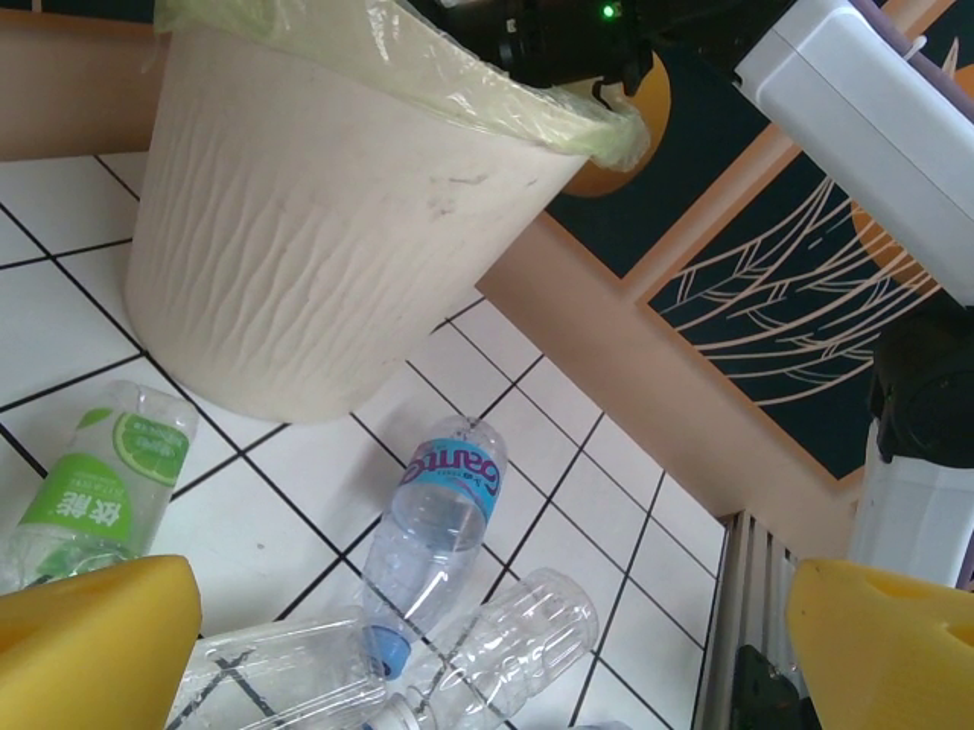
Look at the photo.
After rotating the image 180 degrees, does the blue-labelled bottle @ (442, 502) appear to the left of the green-labelled bottle @ (107, 487)?
=> yes
Packing a shelf left to right in the order shown in the photo, does the blue-labelled bottle @ (442, 502) go in before or after the green-labelled bottle @ (107, 487)?
=> after
